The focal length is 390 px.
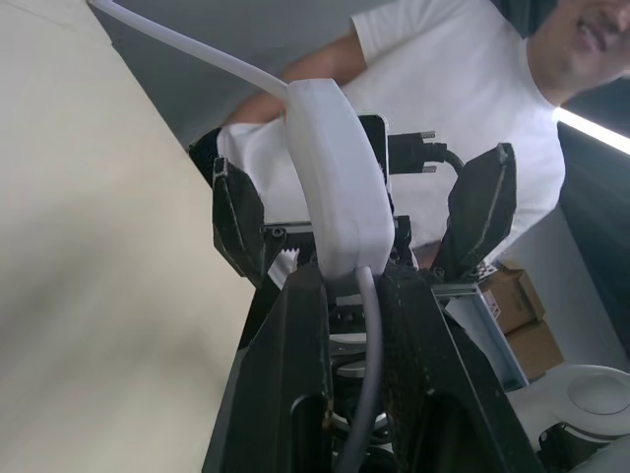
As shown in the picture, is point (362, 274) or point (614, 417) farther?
point (614, 417)

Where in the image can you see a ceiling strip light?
(597, 131)

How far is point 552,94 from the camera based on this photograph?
69.8 centimetres

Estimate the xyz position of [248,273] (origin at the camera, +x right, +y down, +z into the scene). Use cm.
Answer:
(-2.4, 1.3, 14.2)

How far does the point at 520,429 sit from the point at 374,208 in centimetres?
4.5

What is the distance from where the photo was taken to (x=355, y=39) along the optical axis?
2.379 ft

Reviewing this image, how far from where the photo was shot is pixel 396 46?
0.703 metres

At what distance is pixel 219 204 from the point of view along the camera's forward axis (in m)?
0.128

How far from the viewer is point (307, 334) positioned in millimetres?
66

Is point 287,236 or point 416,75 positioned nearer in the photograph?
point 287,236

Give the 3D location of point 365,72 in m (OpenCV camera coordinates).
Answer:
(0.093, -0.304, 0.710)

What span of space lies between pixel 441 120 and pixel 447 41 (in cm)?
13.9

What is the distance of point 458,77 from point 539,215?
0.330 meters

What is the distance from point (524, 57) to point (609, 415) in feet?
2.100

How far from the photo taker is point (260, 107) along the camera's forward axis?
745 millimetres

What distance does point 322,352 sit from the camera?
0.208 ft

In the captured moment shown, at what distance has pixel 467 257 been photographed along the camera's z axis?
12.6 cm

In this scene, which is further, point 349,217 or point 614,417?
point 614,417
